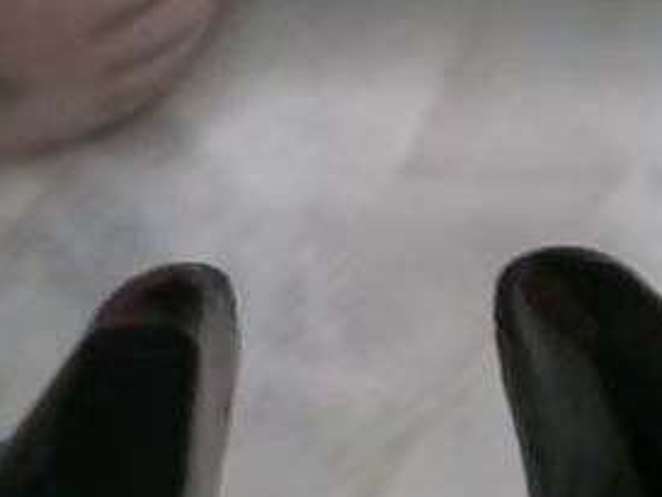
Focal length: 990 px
Q1. Tell me the distance from the camera to point (x=571, y=226). In centimeters, please. Round it.
A1. It's roughly 70 centimetres from the lens.

Q2. Point (x=149, y=8) and point (x=64, y=236): distance in centimeters? Round it.
A2. About 18 centimetres apart.

Q3. Length of the straight line joining point (x=498, y=224) and point (x=243, y=224) in centimeters? Round it.
A3. Around 18 centimetres.

Q4. So how far away from us is point (x=498, y=224) in this picture in centimeters? Round it.
A4. Estimated at 70 centimetres.

Q5. For the log: distance between point (x=571, y=226) and point (x=646, y=144) in centimeters? Round it.
A5. Straight line: 10 centimetres.

Q6. please estimate depth for point (x=646, y=144)
In centimeters, please. Round it.
A6. It's 74 centimetres away.

Q7. Now determine: point (x=64, y=236) or point (x=549, y=483), which is farther from the camera?
A7. Probably point (x=64, y=236).

